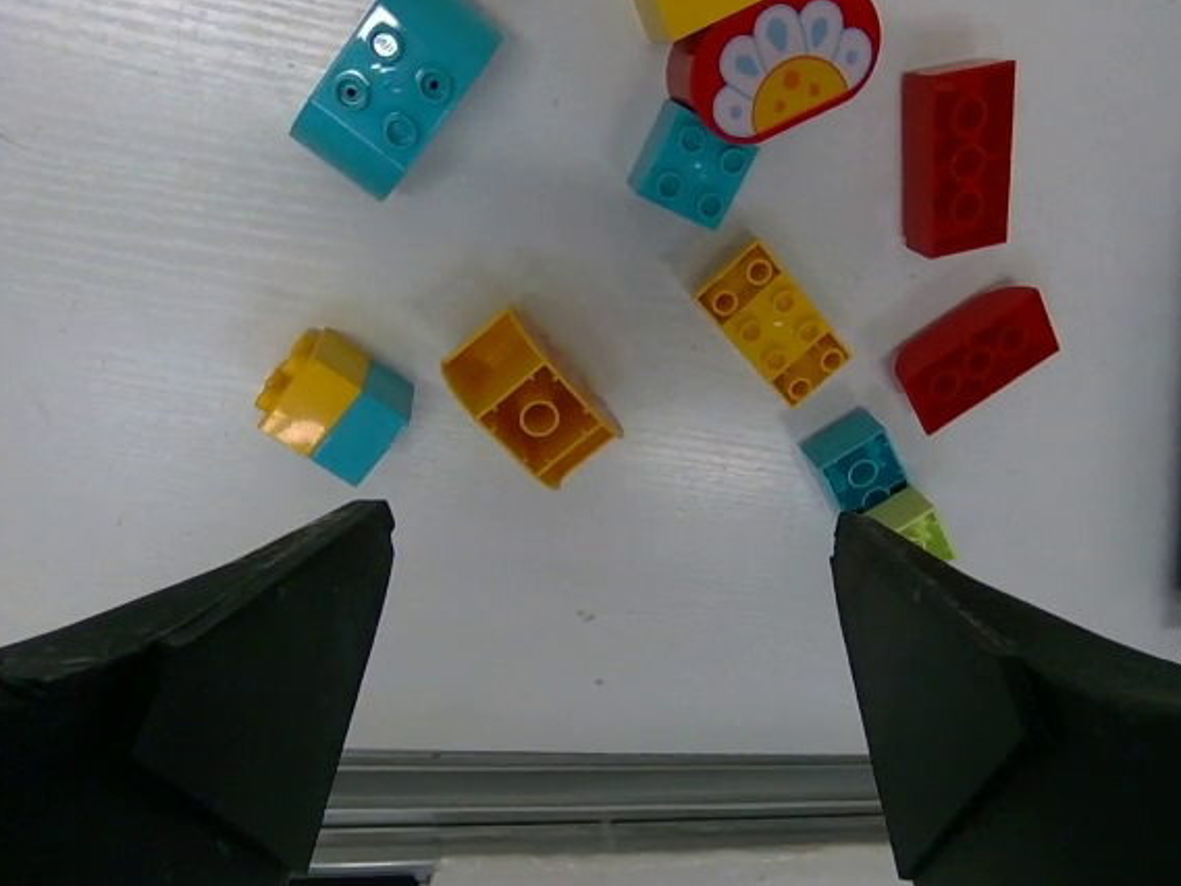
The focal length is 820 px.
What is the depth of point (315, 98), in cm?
22.4
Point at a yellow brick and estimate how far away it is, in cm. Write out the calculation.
Location: (315, 385)
Opposite edges: (276, 436), (348, 342)
Size in pixels = √((348 - 276)² + (436 - 342)²) = 118 px
Real size ≈ 4.0 cm
Distance from the camera = focal length · real size / size in pixels = 820 · 4.0 / 118 = 27.8 cm
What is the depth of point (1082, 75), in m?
0.304
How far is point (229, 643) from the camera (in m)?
0.092
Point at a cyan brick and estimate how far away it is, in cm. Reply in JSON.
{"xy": [416, 53], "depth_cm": 22.3}
